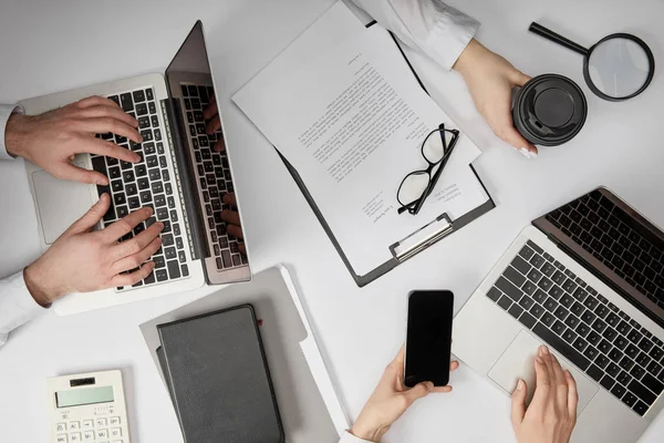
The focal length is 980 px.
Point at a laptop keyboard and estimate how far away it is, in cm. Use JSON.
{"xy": [144, 186], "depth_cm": 132.9}
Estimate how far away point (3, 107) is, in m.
1.33
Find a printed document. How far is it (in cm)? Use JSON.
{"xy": [358, 136], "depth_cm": 136.3}
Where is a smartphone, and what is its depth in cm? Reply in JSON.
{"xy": [428, 337], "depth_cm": 133.8}
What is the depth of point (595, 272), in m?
1.35
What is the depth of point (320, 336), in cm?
136.5
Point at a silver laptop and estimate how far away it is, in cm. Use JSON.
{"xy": [154, 181], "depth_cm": 132.7}
